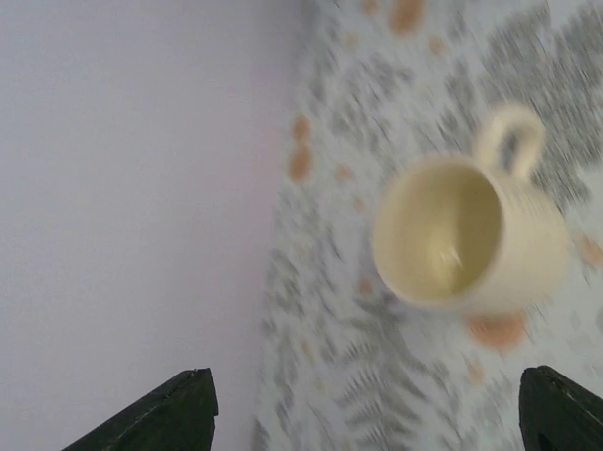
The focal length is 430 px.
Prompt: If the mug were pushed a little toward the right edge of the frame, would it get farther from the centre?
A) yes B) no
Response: A)

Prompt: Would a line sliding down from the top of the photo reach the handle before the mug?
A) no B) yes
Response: B)

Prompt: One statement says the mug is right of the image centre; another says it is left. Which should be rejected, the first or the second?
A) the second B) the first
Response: A)

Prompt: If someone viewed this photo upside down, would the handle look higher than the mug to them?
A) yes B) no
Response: B)

